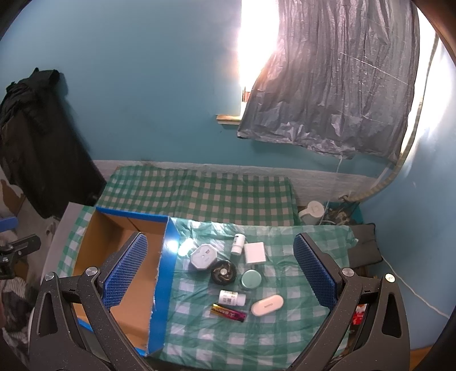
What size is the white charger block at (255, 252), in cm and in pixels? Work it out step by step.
True size ≈ 5.0 cm
Edges: (244, 254), (265, 251)
Apparent size = √((265 − 244)² + (254 − 251)²) = 21 px
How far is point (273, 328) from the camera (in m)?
0.29
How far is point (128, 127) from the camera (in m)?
0.85
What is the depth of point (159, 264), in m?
0.29
